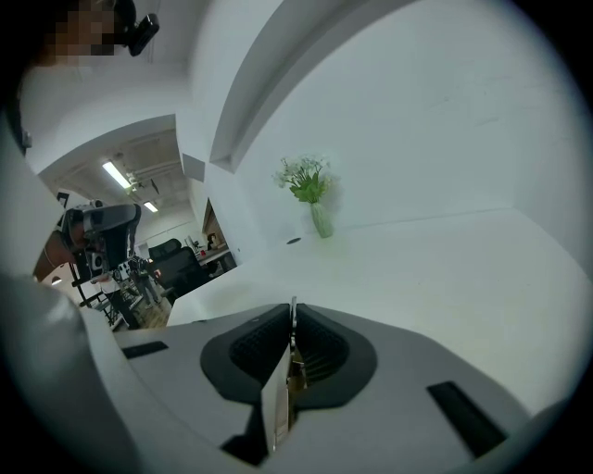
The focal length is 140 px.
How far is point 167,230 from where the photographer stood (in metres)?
4.522

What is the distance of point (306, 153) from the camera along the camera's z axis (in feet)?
1.567

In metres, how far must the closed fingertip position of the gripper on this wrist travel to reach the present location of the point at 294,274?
0.229

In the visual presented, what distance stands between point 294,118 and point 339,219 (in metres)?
0.425

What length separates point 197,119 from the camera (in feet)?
2.676

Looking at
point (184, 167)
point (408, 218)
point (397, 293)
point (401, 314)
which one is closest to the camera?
point (401, 314)

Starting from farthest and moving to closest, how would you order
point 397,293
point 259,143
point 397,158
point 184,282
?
point 184,282 → point 259,143 → point 397,158 → point 397,293

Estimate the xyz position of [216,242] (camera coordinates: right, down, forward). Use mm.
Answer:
(-1567, 116, 2502)

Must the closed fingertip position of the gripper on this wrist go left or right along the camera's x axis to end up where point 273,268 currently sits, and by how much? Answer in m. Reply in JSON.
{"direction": "left", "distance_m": 0.064}

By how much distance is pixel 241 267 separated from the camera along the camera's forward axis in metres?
0.532

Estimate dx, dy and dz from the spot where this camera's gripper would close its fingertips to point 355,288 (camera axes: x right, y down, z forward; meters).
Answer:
(0.101, 0.031, 0.102)

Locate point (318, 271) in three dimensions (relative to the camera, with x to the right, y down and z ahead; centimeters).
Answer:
(4.7, 7.9, 30.1)

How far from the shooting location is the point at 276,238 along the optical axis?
904 mm

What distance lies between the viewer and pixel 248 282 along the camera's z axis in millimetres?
369

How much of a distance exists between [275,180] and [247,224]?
2.471 feet

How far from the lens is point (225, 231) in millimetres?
1169

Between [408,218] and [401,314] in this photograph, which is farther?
[408,218]

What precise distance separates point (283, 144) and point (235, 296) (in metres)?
0.593

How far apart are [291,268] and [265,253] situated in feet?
0.881

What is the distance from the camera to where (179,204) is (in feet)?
15.605

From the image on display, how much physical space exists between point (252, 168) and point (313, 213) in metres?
0.562

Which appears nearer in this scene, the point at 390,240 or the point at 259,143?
the point at 390,240

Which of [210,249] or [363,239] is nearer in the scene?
[363,239]

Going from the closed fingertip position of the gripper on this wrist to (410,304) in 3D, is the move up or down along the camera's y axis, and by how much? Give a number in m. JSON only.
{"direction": "down", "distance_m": 0.031}

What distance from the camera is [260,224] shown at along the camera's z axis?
3.289 ft

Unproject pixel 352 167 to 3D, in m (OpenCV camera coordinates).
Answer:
(0.168, -0.209, 0.382)

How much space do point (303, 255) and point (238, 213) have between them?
81.9 centimetres
